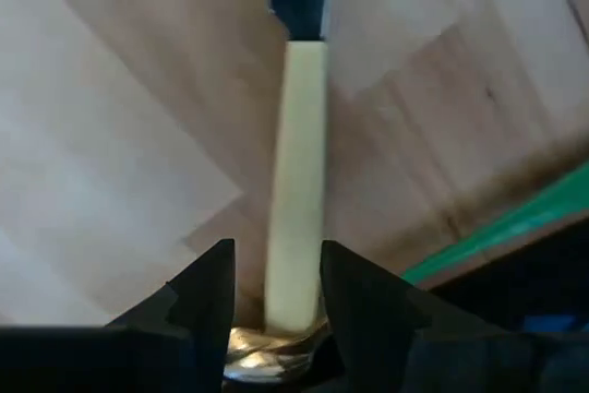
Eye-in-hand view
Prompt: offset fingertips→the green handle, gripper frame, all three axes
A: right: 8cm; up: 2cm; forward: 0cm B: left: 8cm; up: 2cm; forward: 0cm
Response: A: right: 8cm; up: 2cm; forward: 0cm

